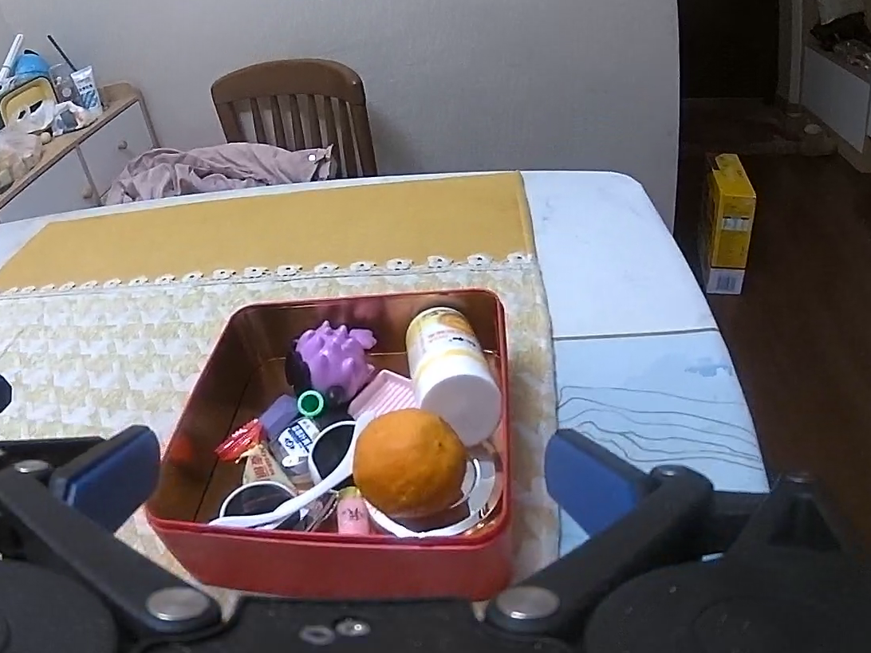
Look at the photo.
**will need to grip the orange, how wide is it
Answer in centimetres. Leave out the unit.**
5.1

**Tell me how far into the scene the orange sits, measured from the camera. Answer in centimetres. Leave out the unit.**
25.1

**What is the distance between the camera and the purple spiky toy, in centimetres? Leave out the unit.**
36.7

